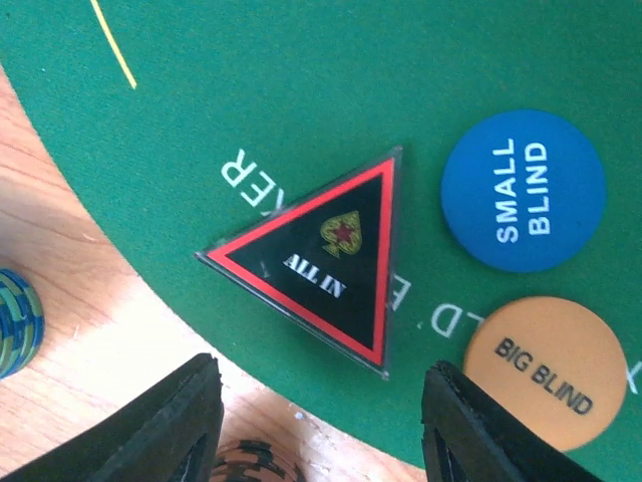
How far should the jaws open to grab the blue chip at pixel (525, 185)?
Answer: 0.048 m
I want to know how far the dark triangular button at pixel (315, 260) is from the camera.
Answer: 0.115 m
